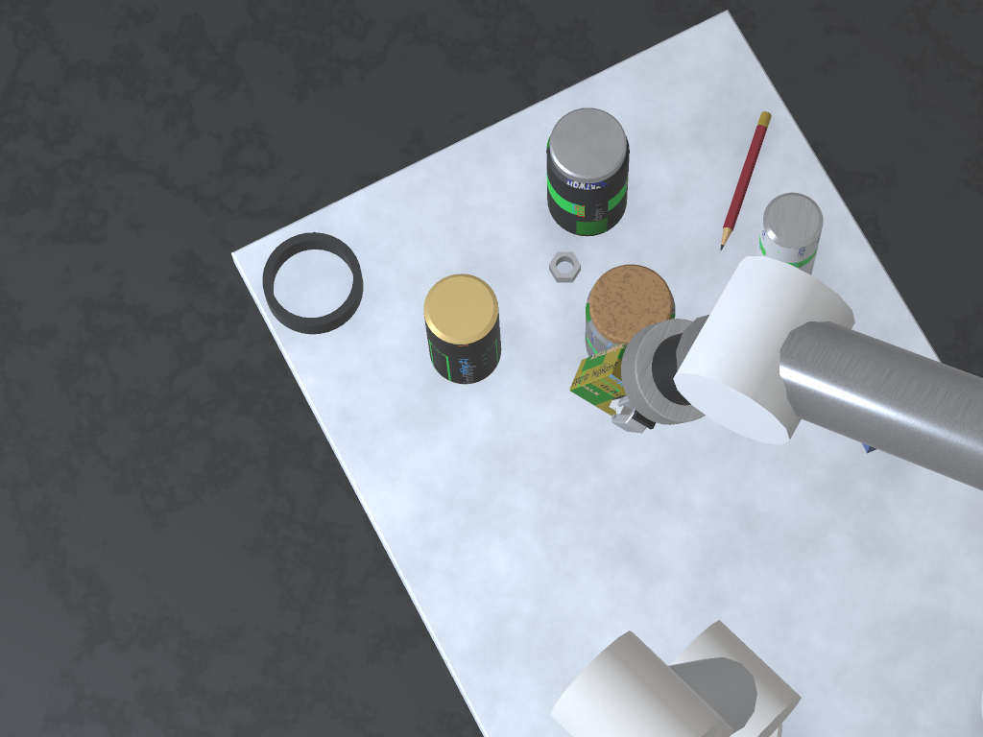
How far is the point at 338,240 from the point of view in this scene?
104.49 inches

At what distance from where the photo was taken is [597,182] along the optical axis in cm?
255.5

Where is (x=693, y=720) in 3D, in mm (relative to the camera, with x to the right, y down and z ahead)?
(142, 247, 2014)

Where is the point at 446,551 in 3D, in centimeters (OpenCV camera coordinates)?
(-4.0, 16.5, 258.3)

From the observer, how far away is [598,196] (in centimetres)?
257.6

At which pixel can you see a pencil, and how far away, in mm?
(745, 176), 2679 mm

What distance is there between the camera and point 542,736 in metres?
2.528

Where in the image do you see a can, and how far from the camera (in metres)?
[463,328], 2.520 metres

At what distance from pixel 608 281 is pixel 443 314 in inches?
5.88

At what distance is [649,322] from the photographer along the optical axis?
8.303ft

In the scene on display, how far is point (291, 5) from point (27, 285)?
50.7 cm

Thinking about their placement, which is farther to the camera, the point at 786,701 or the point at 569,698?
the point at 786,701

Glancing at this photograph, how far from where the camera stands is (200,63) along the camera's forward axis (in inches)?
147.08

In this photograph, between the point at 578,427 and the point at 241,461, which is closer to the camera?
the point at 578,427

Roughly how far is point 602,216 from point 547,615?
369mm

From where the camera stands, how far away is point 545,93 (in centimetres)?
371.0

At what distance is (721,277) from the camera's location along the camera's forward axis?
265.8cm

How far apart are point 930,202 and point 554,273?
112.4 centimetres

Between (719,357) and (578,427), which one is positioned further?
(578,427)
